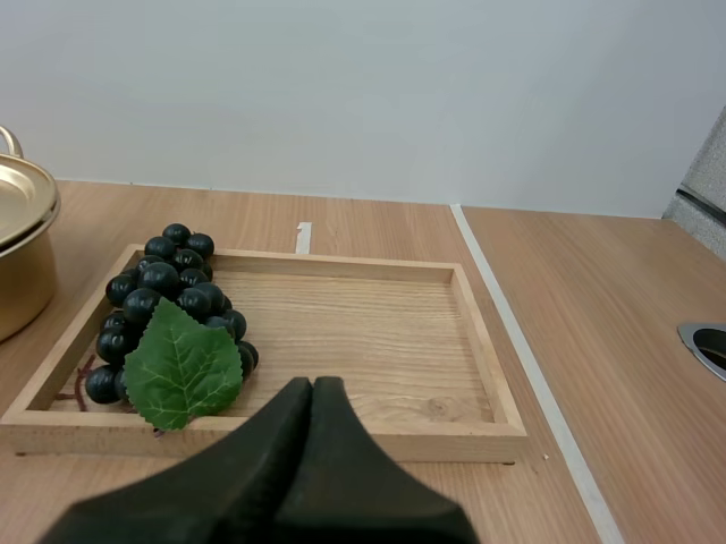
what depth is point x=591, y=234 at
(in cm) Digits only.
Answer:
47.5
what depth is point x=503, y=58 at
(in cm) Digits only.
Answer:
40.9
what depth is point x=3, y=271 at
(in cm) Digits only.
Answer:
24.8
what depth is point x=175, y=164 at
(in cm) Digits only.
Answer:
45.3
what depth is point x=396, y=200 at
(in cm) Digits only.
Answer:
49.0
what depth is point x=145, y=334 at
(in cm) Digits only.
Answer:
20.9
